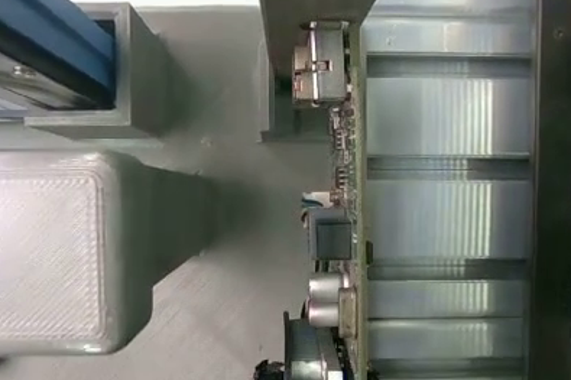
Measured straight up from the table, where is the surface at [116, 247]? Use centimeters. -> 14.0 centimeters
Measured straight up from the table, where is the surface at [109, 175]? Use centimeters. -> 14.0 centimeters
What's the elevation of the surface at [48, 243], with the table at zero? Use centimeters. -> 14.1 centimeters
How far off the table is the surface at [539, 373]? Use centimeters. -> 1.6 centimeters
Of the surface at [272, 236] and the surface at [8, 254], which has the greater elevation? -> The surface at [8, 254]
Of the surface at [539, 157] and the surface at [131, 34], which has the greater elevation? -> The surface at [131, 34]
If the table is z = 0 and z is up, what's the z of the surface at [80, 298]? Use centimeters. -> 14.2 centimeters
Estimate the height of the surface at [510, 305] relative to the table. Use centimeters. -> 0.0 centimeters
